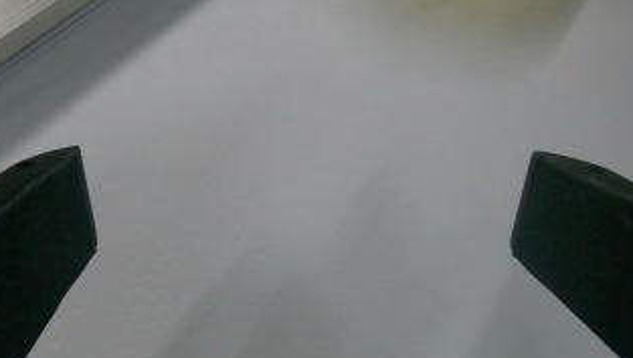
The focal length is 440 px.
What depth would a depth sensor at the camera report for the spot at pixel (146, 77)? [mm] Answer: 186 millimeters.
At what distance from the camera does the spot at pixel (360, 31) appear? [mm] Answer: 207 millimeters.
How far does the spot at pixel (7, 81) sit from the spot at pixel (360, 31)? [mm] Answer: 161 millimeters.
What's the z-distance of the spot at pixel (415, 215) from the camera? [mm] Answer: 160 millimeters.
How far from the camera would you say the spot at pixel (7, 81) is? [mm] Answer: 180 millimeters.
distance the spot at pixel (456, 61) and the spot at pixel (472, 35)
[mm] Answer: 20 millimeters.
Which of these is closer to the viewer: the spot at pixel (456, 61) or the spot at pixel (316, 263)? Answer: The spot at pixel (316, 263).
